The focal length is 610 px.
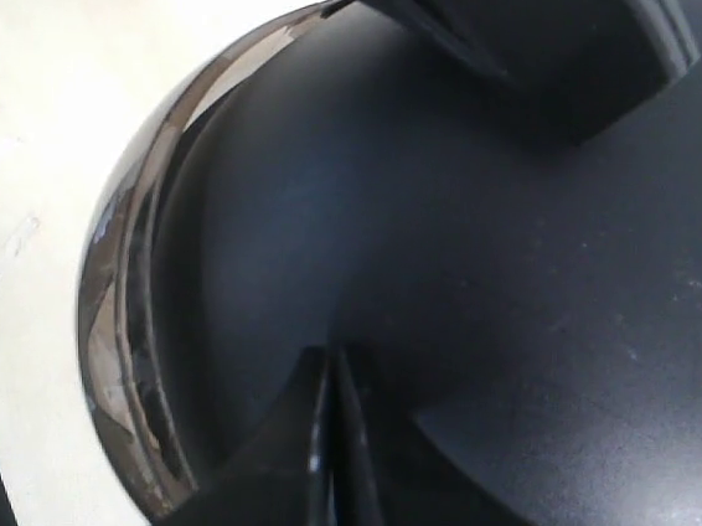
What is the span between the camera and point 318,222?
11.9 cm

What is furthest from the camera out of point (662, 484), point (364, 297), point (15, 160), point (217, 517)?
point (15, 160)

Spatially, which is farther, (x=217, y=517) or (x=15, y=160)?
(x=15, y=160)

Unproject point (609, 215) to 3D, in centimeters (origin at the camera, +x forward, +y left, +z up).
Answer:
(10.4, -4.4, 0.8)

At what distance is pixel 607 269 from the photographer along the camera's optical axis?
0.337ft

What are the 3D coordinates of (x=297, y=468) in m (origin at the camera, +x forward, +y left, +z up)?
(0.076, 0.007, -0.025)

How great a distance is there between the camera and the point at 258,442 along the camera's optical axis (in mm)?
83

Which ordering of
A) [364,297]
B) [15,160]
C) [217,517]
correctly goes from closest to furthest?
1. [217,517]
2. [364,297]
3. [15,160]

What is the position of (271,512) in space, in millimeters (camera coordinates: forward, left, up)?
(66, 8, -26)

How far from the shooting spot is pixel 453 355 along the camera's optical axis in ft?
0.352

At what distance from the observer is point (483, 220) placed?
0.111 metres

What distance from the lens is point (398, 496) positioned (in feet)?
0.233

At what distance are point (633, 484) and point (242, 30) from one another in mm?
564

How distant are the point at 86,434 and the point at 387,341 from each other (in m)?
0.410

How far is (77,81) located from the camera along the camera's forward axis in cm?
54.4

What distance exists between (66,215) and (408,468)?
49.2 centimetres

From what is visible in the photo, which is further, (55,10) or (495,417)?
(55,10)

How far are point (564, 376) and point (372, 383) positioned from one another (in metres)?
0.031

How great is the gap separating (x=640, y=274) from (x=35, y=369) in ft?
1.527

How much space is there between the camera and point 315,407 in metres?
0.092

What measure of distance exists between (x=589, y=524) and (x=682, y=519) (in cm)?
1.3

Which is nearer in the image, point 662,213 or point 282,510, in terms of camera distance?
point 282,510

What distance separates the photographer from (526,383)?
103 mm
